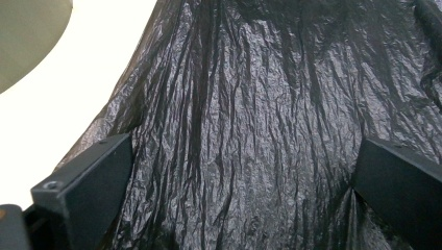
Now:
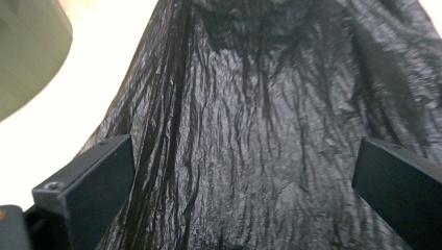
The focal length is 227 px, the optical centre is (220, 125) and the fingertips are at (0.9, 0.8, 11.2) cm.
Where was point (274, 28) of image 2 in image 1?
out of view
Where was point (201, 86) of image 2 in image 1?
[232, 62]
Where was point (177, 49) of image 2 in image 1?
[201, 18]
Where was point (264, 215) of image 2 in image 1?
[319, 229]
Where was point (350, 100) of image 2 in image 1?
[421, 84]
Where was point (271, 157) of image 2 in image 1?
[325, 153]
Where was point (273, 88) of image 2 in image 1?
[321, 66]
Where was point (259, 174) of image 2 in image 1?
[311, 174]
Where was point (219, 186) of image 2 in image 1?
[260, 189]
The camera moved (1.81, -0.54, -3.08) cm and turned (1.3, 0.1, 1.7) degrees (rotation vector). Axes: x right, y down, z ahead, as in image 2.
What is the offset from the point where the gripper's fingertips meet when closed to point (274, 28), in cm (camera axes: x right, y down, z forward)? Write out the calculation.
Match in image 1: out of view, so can't triangulate
Depth by eye ≈ 18.3 cm
Right of the camera = (x - centre x) × depth / focal length = (274 - 220) × 18.3 / 227 = 4.4 cm
Down from the camera = (y - centre y) × depth / focal length = (28 - 125) × 18.3 / 227 = -7.8 cm
From the fingertips = (right, down, depth) - fingertips = (4.4, -7.8, 18.3) - (0.9, 0.8, 11.2) = (3.5, -8.6, 7.1) cm
Is that point where the fingertips would close? no
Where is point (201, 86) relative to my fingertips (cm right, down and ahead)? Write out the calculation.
Match in image 1: (232, 62)
Lens distortion: small
With the camera's turn undone = (232, 62) rotated by (-1.3, -0.1, -1.7) degrees = (230, 67)
Disparity in x = 230 - 201 = 29 px
Pixels from centre = 230 - 220 = 10 px
Depth = (focal length × move right - pixels from centre × move ahead) / disparity = (227 × 1.81 - 10 × (-3.08)) / 29 = (410.87 - (-30.8)) / 29 = 441.67 / 29 = 15.2 cm
Right of the camera = (x - centre x) × depth / focal length = (201 - 220) × 15.2 / 227 = -1.3 cm
Down from the camera = (y - centre y) × depth / focal length = (86 - 125) × 15.2 / 227 = -2.6 cm
From the fingertips = (right, down, depth) - fingertips = (-1.3, -2.6, 15.2) - (0.9, 0.8, 11.2) = (-2.2, -3.4, 4.0) cm
Is that point where the fingertips would close? no
